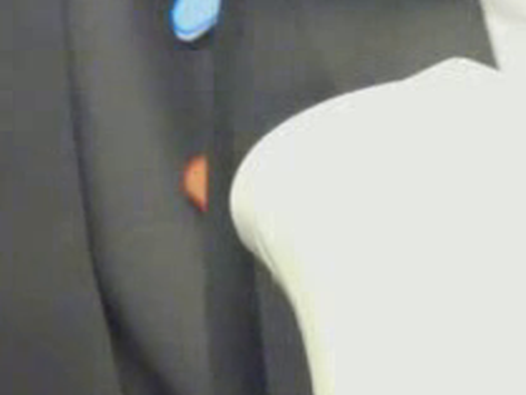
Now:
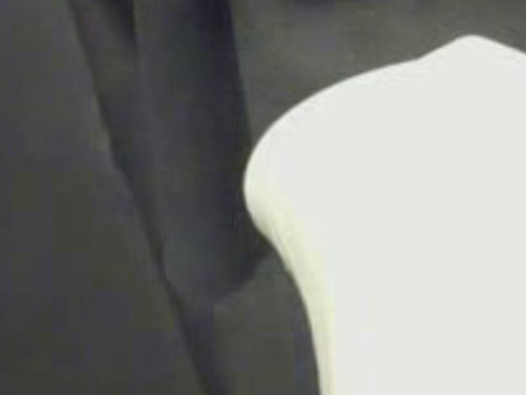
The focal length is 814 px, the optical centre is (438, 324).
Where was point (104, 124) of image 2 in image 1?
out of view
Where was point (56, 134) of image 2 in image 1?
out of view
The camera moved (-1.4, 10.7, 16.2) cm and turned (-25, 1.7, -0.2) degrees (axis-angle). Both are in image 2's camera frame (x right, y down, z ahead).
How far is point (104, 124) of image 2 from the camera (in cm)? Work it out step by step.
In image 1: out of view, so can't triangulate
Depth by eye ≈ 88.1 cm
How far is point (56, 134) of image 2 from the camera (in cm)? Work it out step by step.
In image 1: out of view, so can't triangulate
Depth by eye ≈ 84.3 cm
